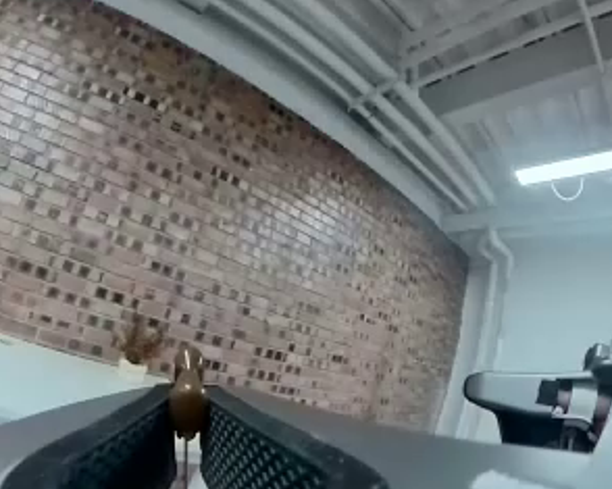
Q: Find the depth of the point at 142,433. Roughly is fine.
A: About 7cm
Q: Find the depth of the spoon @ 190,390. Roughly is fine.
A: About 9cm
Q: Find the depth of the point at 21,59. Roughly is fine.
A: About 83cm
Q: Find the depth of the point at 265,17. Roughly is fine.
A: About 137cm
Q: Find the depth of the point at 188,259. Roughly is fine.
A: About 135cm
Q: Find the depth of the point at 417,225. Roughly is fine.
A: About 286cm
